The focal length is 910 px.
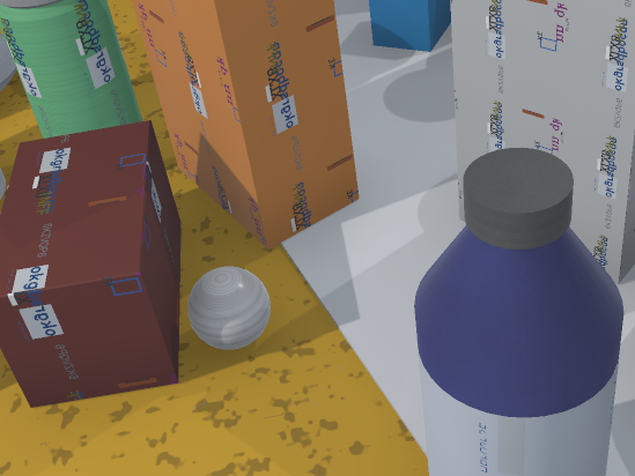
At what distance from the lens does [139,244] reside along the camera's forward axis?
398 mm

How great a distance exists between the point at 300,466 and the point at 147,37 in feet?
0.814

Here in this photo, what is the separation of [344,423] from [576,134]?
16.4 cm

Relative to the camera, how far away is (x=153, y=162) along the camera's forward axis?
0.461 metres

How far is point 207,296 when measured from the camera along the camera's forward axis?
42.0 centimetres

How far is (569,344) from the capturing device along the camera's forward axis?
0.856 ft

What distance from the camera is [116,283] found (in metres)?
0.386

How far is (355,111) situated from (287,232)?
0.418 ft

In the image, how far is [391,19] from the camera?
625mm

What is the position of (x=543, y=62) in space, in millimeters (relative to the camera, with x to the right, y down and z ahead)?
(98, -76, 392)

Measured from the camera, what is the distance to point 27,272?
0.393 m

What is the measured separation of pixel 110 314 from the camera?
39.7cm

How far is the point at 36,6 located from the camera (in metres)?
0.474

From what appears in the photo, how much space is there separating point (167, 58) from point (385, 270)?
16.3 cm

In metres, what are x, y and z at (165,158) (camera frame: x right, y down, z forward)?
(-0.097, -0.051, 0.576)

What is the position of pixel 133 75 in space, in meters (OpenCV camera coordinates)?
(-0.136, -0.120, 0.664)
